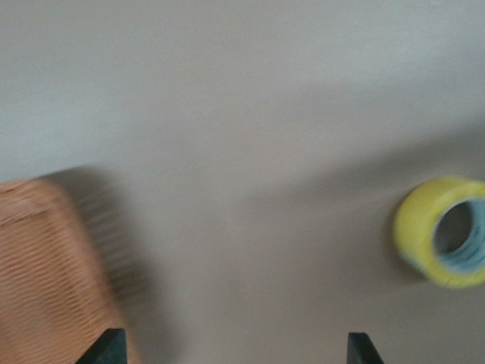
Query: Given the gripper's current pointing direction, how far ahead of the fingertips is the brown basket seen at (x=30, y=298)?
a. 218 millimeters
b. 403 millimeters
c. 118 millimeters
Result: a
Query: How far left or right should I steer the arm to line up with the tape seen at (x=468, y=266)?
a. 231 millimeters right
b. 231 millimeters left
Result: a
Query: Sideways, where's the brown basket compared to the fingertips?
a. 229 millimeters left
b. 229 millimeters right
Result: a
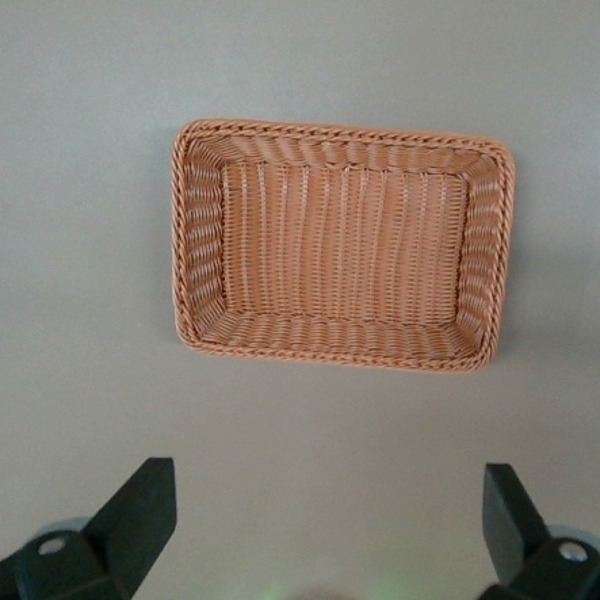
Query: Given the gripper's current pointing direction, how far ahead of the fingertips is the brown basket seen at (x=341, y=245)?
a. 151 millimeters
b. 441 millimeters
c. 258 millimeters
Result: b
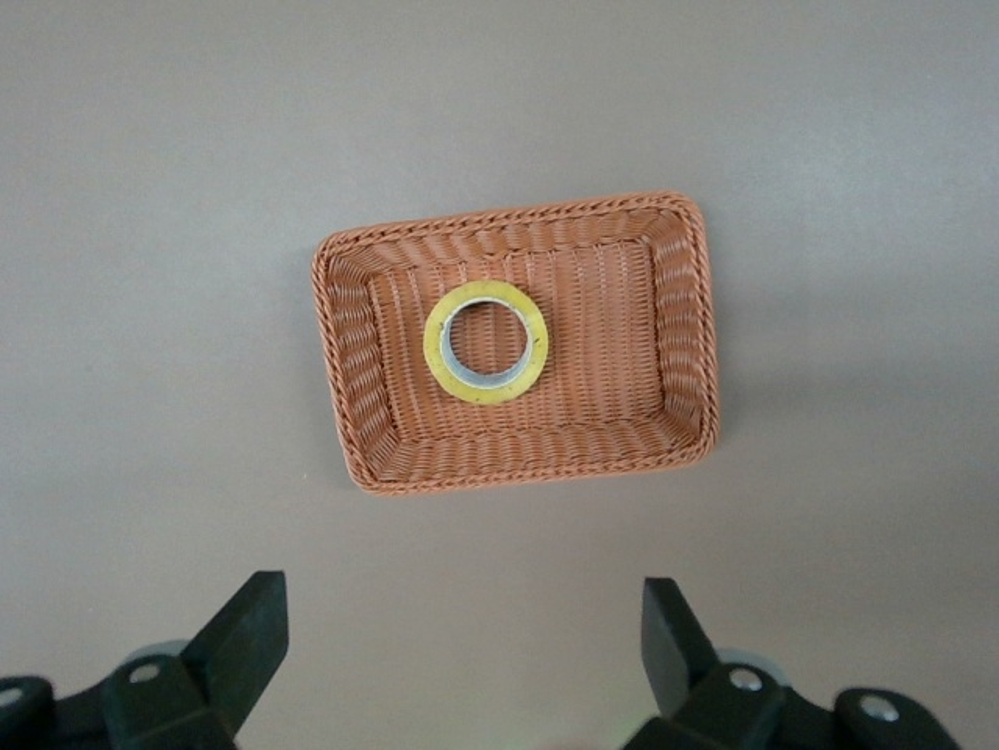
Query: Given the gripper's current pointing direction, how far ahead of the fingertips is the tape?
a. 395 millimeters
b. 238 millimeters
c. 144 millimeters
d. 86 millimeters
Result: a
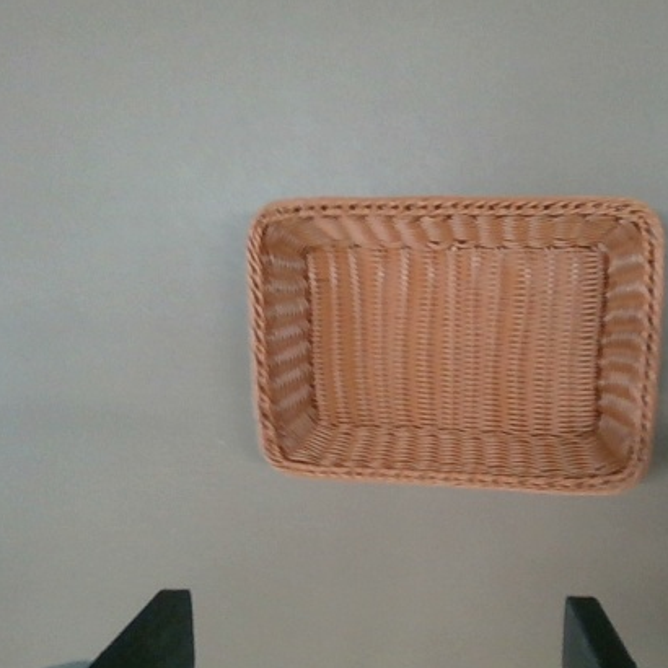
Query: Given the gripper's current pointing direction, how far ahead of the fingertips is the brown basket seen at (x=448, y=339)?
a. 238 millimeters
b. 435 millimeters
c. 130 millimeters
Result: b
